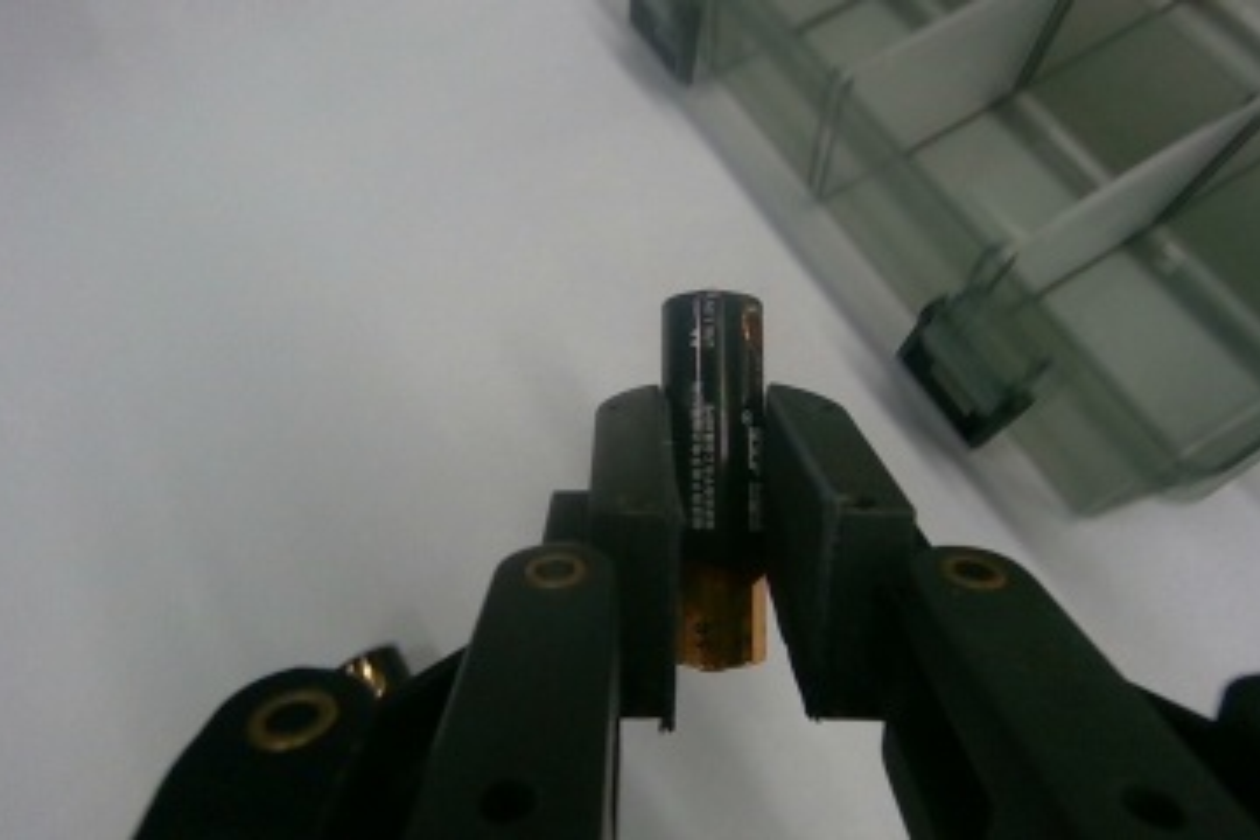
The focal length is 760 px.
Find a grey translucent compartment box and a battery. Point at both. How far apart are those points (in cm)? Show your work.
Grey translucent compartment box: at (1093, 166), depth ≈ 18.6 cm
Battery: at (712, 320), depth ≈ 10.3 cm
Offset across the image ≈ 11.3 cm
Depth offset = 18.6 - 10.3 = 8.3 cm
Total distance = sqrt(offset across the image^2 + depth offset^2) = sqrt(11.3^2 + 8.3^2) = 14.0 cm
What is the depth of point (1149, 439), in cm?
12.3
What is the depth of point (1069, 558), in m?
0.157
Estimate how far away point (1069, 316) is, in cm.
17.4
